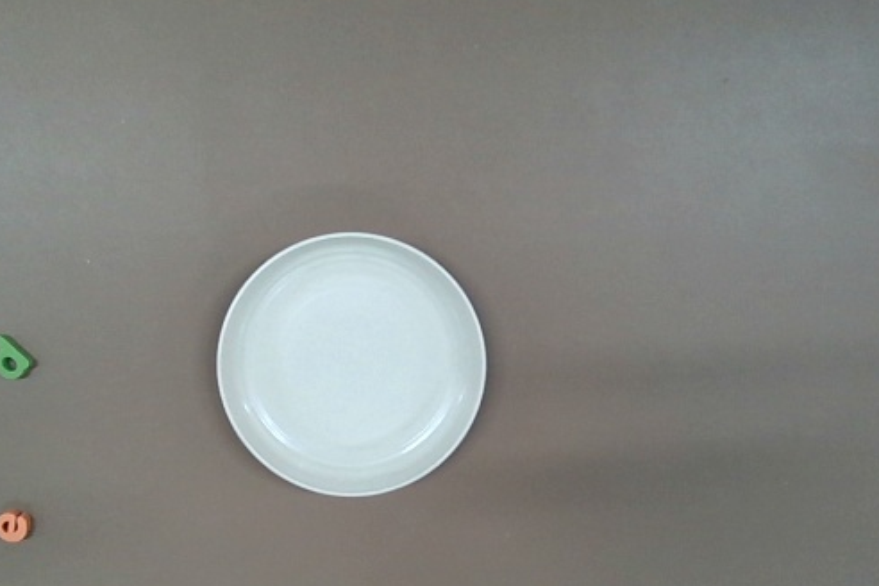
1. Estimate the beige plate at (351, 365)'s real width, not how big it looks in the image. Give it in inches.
Maybe 7.8 inches.
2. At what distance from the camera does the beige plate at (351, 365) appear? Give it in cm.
Roughly 53.0 centimeters from the viewpoint.
